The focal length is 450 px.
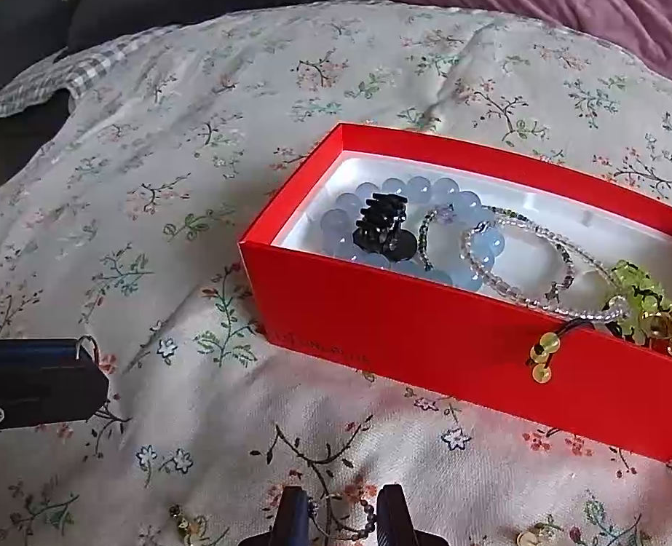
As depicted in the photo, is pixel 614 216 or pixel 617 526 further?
pixel 614 216

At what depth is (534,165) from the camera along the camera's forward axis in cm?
17.8

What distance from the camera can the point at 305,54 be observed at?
394 mm

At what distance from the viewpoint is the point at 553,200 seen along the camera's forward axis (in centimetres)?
17.9

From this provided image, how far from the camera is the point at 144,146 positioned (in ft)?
1.209

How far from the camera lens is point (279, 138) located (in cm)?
29.9

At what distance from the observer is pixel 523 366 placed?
13.2 centimetres

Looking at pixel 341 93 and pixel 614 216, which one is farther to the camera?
pixel 341 93

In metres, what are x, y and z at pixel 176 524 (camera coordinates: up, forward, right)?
(-0.084, 0.131, -0.057)

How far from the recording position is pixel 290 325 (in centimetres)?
17.1

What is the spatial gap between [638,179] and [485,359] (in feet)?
0.698

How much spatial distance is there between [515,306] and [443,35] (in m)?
0.350

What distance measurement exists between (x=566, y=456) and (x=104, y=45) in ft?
3.023

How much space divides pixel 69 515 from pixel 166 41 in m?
0.637

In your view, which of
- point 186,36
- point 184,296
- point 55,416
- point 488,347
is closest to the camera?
point 55,416

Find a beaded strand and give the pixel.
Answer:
[368,523]

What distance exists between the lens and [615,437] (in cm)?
13.5

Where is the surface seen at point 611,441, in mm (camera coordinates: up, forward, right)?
(-57, 137, 105)
